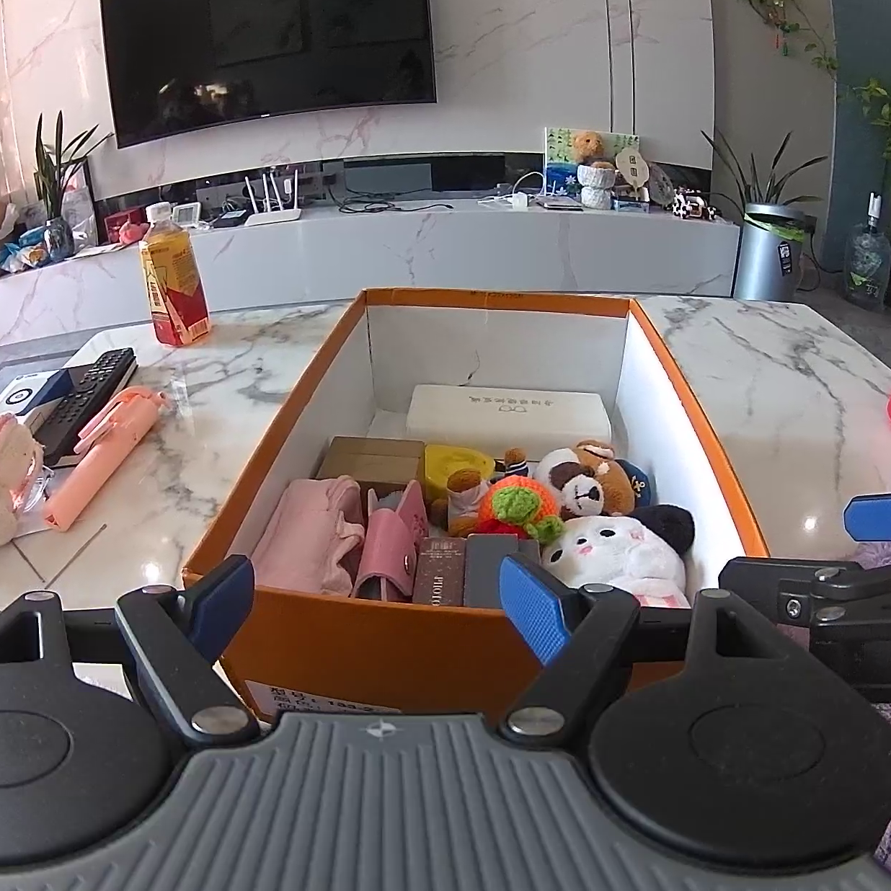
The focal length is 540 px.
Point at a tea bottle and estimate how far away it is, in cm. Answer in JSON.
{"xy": [174, 282], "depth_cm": 60.9}
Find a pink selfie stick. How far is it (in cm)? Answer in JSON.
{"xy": [102, 452], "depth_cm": 41.9}
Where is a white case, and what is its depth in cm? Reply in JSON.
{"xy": [505, 416], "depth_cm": 40.8}
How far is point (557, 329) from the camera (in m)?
0.40
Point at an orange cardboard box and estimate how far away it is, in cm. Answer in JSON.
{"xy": [300, 387], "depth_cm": 29.7}
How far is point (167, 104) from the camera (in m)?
1.63
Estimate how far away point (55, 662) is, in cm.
6.7
